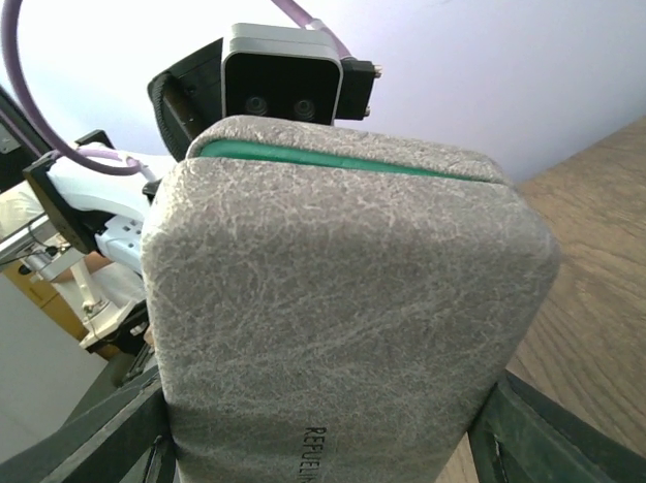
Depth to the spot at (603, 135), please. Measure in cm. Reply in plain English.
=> The distance from the camera to the spot at (603, 135) is 69.0 centimetres.
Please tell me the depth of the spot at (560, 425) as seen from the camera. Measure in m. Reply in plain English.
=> The spot at (560, 425) sits 0.065 metres from the camera.
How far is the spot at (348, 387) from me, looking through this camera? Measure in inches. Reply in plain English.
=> Along the camera's viewing axis, the spot at (348, 387) is 3.1 inches out.
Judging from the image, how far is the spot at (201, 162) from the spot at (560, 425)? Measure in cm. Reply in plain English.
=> The segment joining the spot at (201, 162) and the spot at (560, 425) has a length of 7.2 centimetres.
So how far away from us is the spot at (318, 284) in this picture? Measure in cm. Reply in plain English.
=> Along the camera's viewing axis, the spot at (318, 284) is 6.3 centimetres out.
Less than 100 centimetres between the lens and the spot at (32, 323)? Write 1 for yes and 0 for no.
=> 0
